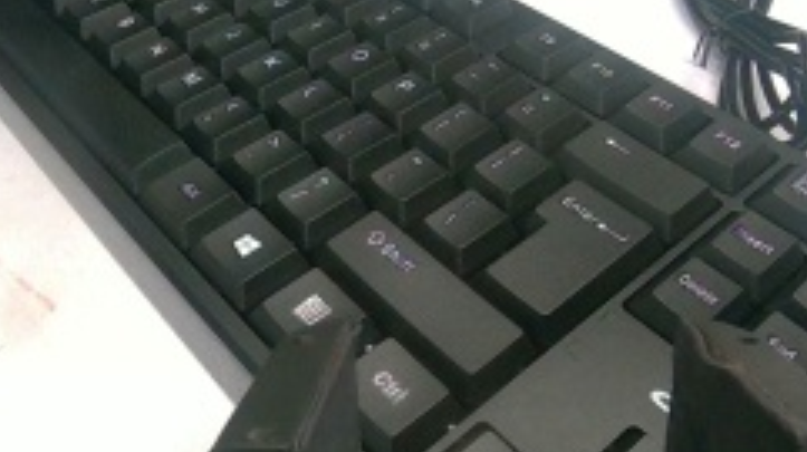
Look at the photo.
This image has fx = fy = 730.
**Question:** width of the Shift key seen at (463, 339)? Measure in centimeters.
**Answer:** About 1.7 cm

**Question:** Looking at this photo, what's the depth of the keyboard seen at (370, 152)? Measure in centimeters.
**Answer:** About 16.9 cm

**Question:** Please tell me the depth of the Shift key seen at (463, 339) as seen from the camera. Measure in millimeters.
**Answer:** About 137 mm

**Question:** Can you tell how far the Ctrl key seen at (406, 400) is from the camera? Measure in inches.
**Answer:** About 5.1 in

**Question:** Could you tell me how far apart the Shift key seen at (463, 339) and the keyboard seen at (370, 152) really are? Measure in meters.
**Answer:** About 0.057 m

